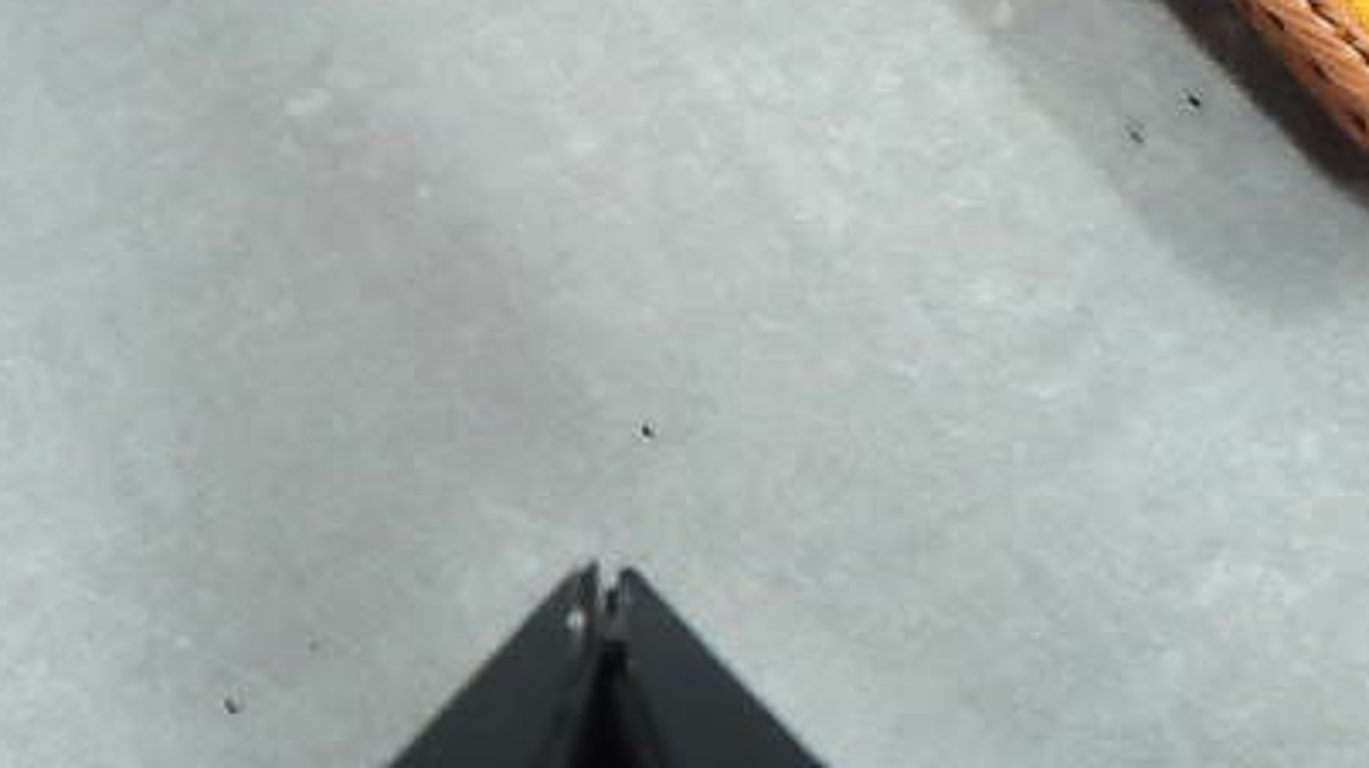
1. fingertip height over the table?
about 32.0 centimetres
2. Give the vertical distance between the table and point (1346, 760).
about 0.0 centimetres
